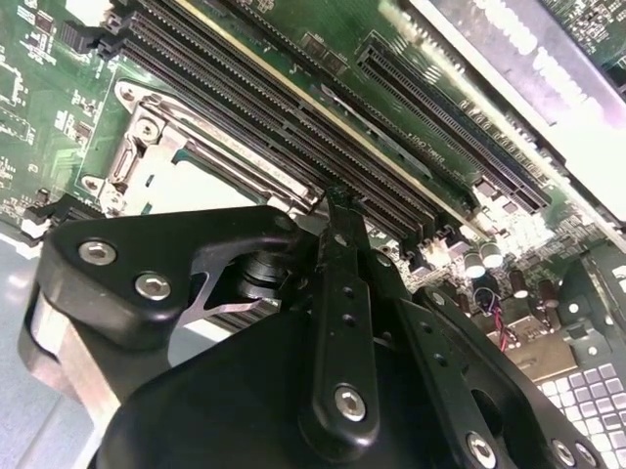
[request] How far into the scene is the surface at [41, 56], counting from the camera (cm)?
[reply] 13.9
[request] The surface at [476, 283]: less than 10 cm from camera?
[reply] no
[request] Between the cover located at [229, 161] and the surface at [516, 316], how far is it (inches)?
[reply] 5.9
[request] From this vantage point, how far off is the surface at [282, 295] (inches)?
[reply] 4.5
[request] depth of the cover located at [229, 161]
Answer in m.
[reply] 0.156
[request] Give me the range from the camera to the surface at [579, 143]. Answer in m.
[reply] 0.063
